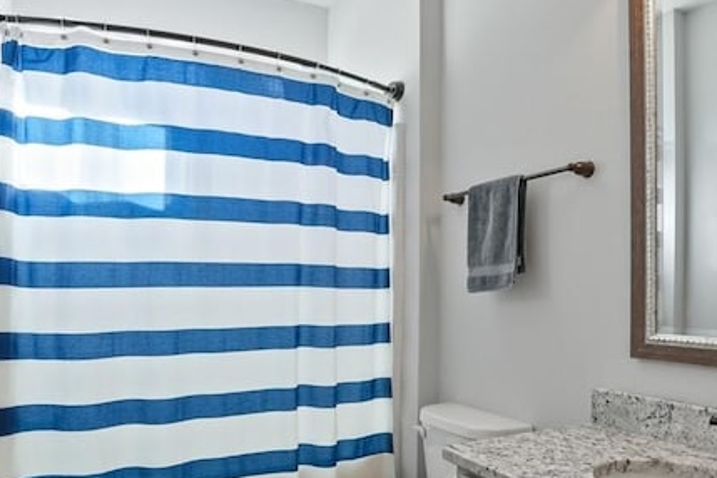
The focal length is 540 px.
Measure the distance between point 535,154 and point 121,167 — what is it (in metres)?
1.37

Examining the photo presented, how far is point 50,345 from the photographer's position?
1679 mm

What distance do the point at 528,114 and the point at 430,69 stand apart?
0.60 meters

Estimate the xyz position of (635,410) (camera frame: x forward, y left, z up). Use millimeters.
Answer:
(1325, -698, -432)

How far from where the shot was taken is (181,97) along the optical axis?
6.30 feet

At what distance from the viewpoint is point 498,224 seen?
69.9 inches

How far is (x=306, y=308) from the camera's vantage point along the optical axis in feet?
6.76

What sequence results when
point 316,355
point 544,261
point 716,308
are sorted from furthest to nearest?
point 316,355 → point 544,261 → point 716,308

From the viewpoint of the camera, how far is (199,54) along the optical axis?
6.44ft

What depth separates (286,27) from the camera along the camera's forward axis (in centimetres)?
293

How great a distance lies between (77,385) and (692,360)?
1.76m

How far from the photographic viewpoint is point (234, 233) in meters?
1.95

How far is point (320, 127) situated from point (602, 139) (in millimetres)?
1051

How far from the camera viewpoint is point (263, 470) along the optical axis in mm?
1925

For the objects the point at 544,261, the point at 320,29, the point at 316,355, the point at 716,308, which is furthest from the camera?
the point at 320,29

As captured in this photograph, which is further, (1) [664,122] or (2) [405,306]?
(2) [405,306]

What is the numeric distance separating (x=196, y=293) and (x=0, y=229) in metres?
0.62

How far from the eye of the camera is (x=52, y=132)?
174 cm

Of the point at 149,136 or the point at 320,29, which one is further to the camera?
the point at 320,29

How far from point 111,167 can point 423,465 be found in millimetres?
1602

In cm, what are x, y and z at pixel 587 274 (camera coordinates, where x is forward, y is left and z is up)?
(153, -65, -11)

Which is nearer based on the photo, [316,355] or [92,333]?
[92,333]

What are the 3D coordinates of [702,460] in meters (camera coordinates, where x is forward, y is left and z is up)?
(1.09, -0.72, -0.46)
